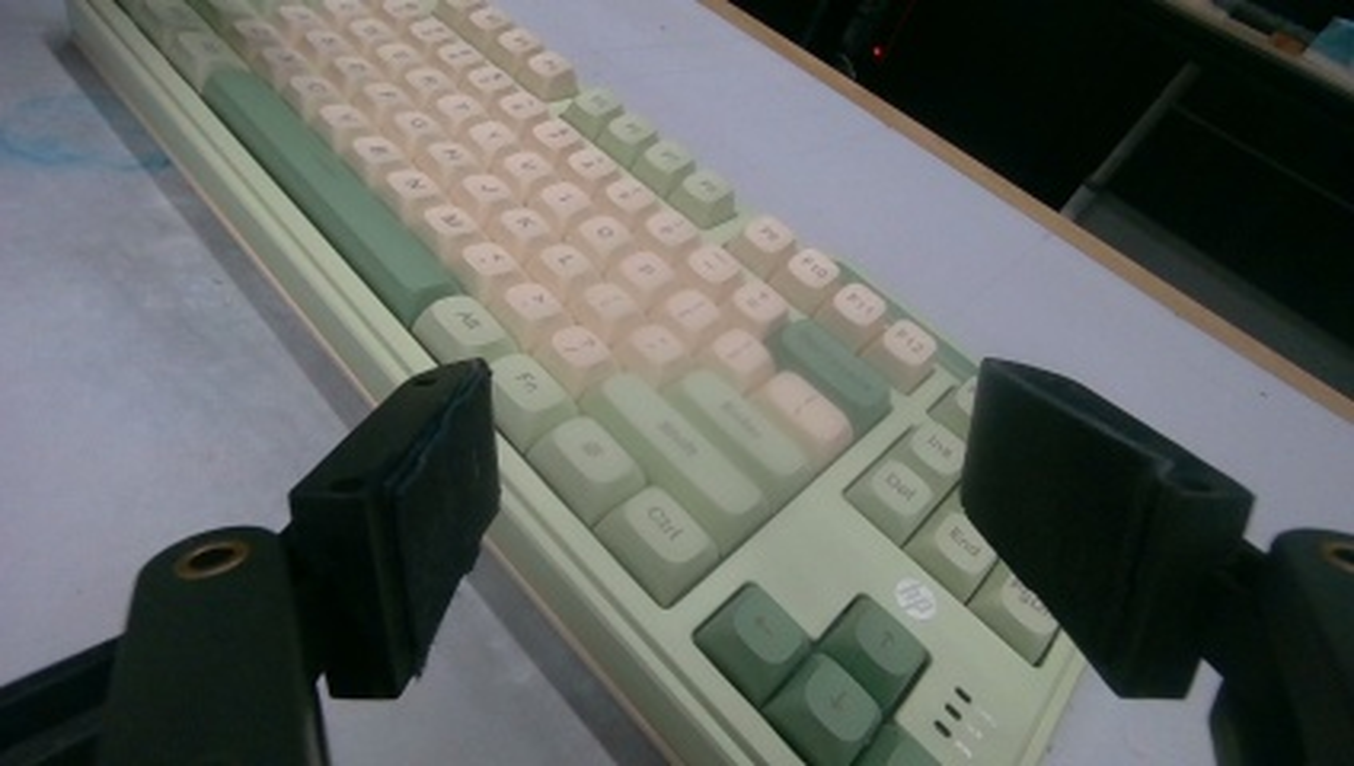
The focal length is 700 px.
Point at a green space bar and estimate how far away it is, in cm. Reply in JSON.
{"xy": [381, 250], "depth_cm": 17.9}
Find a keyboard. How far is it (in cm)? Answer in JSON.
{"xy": [467, 209], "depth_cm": 20.6}
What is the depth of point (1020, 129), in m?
1.562
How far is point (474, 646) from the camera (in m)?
0.147
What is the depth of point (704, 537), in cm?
14.9
